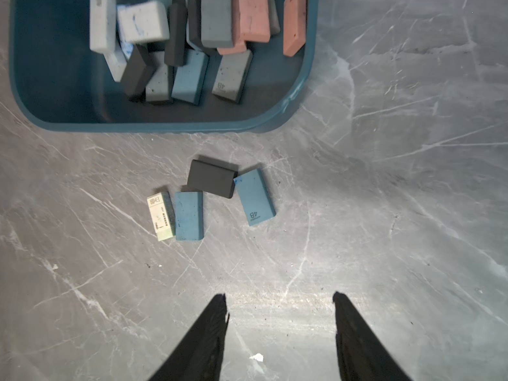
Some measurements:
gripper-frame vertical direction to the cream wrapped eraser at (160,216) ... down
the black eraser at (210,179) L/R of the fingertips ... left
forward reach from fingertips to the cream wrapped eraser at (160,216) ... 112 mm
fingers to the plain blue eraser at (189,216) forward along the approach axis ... 110 mm
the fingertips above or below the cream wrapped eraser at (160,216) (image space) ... below
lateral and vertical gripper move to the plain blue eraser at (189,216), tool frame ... left: 89 mm and down: 32 mm
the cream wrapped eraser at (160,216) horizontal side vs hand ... left
